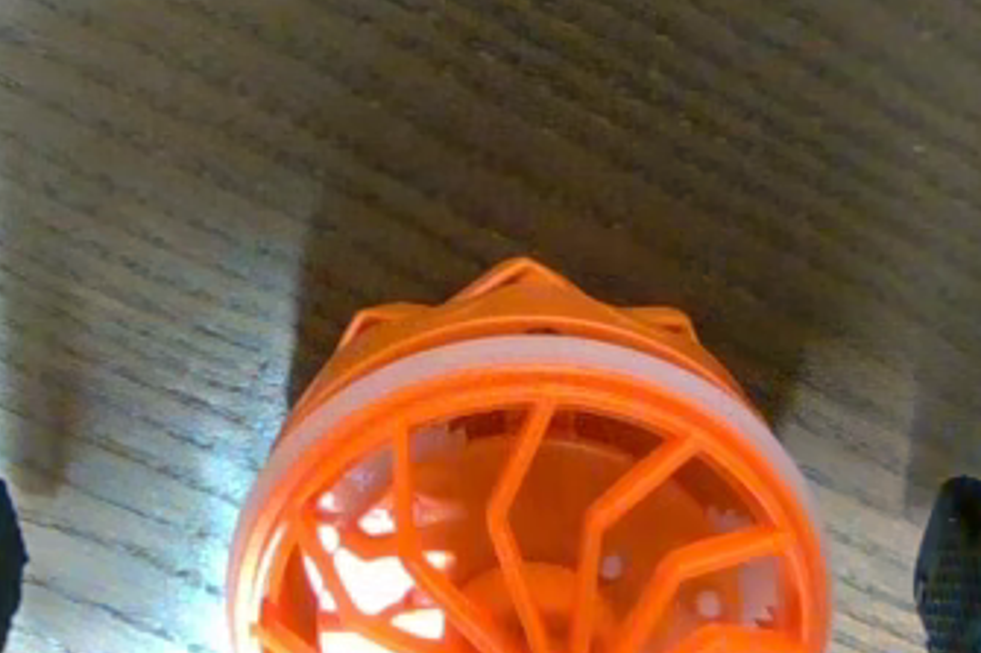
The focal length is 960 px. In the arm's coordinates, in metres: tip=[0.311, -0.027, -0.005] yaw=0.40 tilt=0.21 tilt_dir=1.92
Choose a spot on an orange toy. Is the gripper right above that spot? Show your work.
Orange toy: pixel (525, 549)
Spot straight below the gripper: (443, 531)
Error right in the image ≈ 0.007 m
Error up in the image ≈ 0.010 m
Image right, in the arm's axes = (cos(yaw), sin(yaw)) = (cos(0.40), sin(0.40)) = (0.921, 0.389)
Image up, in the arm's axes = (-sin(yaw), cos(yaw)) = (-0.389, 0.921)
Move = error right · image right + error up · image up = 0.007 · (0.921, 0.389) + 0.010 · (-0.389, 0.921) = (0.003, 0.012) m
New position = tip + move = (0.311, -0.027) + (0.003, 0.012) = (0.314, -0.015) m
Distance to move = √(0.003² + 0.012²) = 0.012 m
Lined up (within 0.02 m)? 0.012 < 0.02, so yes
